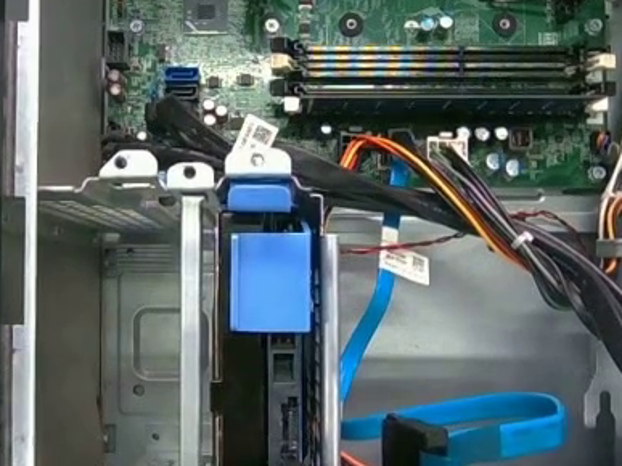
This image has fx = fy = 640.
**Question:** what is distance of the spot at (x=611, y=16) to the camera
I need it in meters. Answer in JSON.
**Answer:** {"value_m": 0.339}

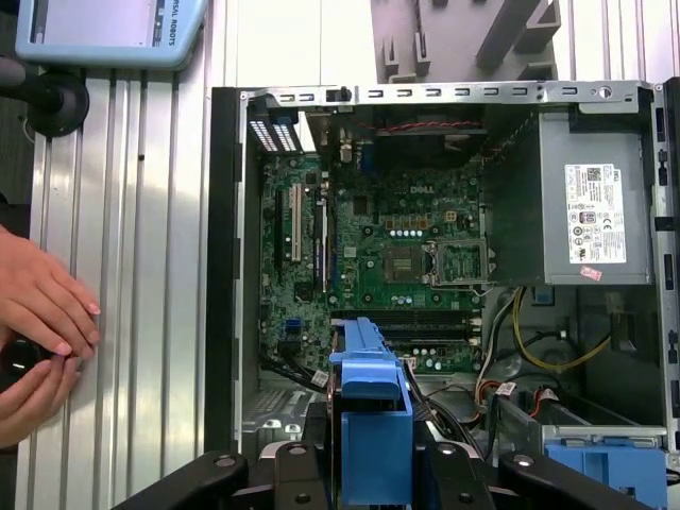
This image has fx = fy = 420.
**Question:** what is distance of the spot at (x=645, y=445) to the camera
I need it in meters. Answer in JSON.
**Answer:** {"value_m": 0.304}

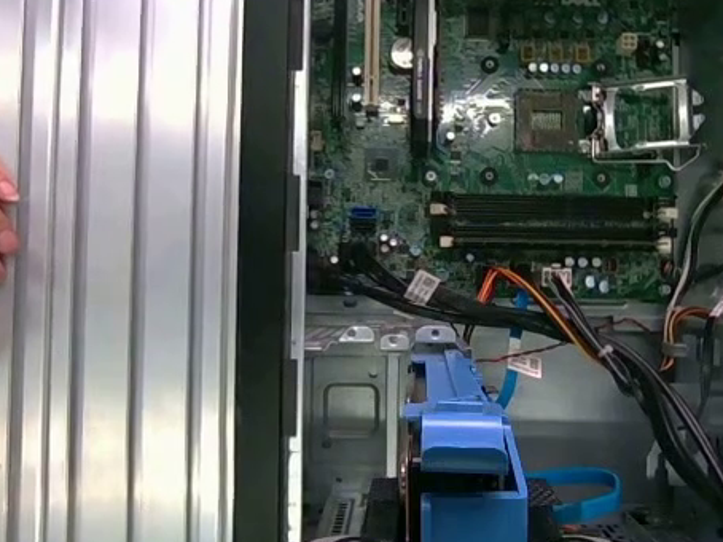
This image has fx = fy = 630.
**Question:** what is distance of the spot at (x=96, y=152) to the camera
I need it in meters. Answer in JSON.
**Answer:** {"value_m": 0.451}

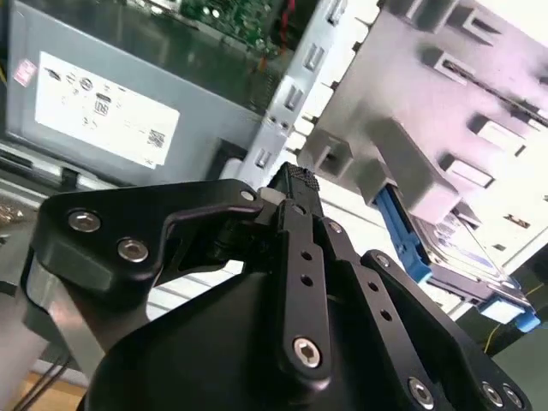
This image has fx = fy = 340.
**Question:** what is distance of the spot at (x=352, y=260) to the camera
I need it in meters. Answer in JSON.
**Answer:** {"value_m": 0.113}

